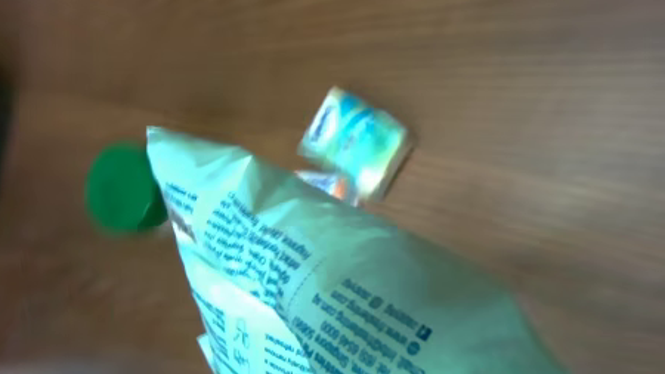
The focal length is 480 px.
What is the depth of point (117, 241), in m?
0.452
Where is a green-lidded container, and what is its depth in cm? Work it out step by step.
Position in the image: (126, 209)
Edge pixels: (106, 148), (134, 231)
Size in pixels = √((134 - 106)² + (231 - 148)²) = 88 px
Real size ≈ 6.5 cm
Depth = focal length · real size / size in pixels = 480 · 6.5 / 88 = 35.5 cm
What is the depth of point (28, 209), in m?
0.495
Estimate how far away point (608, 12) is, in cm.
31.9
